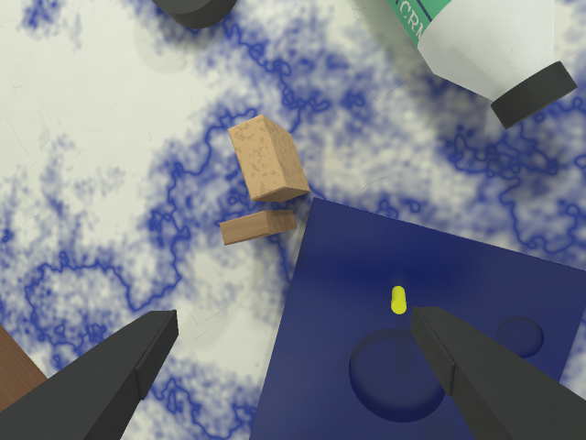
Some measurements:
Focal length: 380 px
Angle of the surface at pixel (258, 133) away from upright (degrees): 90
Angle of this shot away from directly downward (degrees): 15
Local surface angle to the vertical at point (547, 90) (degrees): 90
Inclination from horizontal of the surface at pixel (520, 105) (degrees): 40
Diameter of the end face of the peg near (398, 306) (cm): 0.7
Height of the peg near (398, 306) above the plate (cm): 3.1
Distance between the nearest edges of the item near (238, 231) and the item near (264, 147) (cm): 0.6
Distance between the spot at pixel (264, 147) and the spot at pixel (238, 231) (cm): 4.1
